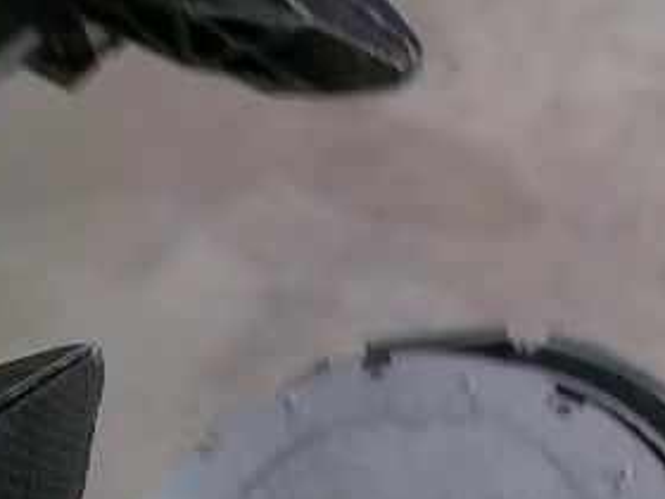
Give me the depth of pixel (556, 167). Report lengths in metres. I'd say 0.245 metres.
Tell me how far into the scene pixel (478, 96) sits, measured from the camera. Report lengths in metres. It's 0.269 metres away.
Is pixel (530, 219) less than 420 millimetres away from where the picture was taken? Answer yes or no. Yes.
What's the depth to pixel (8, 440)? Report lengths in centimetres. 7.5 centimetres.
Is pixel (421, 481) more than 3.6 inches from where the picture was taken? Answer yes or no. Yes.
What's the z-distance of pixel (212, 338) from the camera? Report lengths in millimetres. Maybe 224 millimetres.
